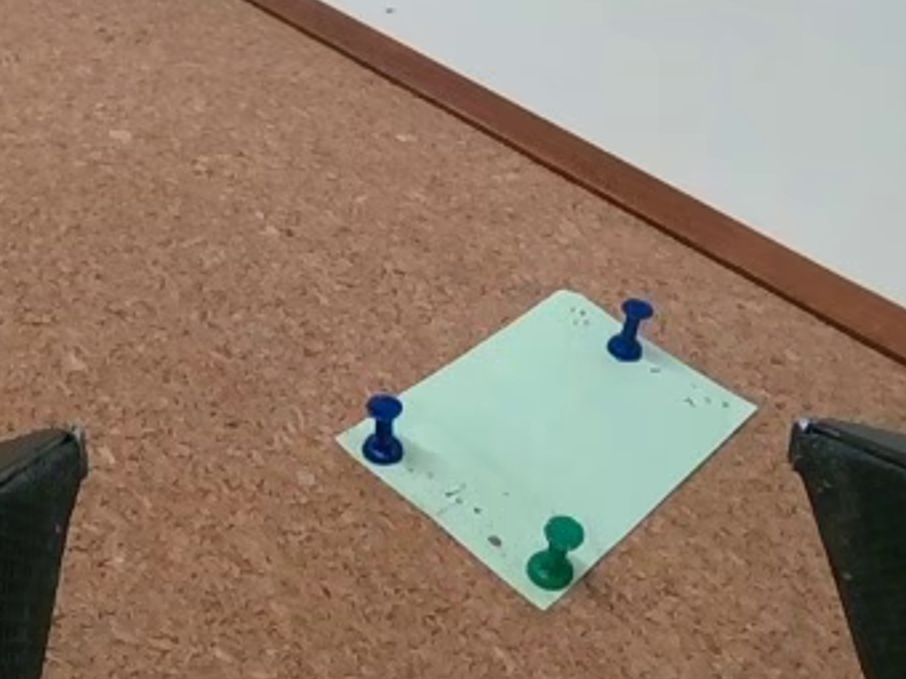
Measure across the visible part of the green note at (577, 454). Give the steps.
Actual span ≈ 5.0 cm
Edge pixels: (473, 350), (643, 520)
Span in the image = √((643 - 473)² + (520 - 350)²) = 240 px
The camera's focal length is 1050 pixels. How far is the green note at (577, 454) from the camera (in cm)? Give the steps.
Distance from the camera = focal length × actual span / span in the image = 1050 × 5.0 / 240 = 21.9 cm
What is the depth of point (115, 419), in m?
0.20
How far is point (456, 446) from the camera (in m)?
0.20
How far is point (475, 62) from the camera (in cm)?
34.3
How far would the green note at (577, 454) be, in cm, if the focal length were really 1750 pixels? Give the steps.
Distance from the camera = focal length × actual span / span in the image = 1750 × 5.0 / 240 = 36.5 cm
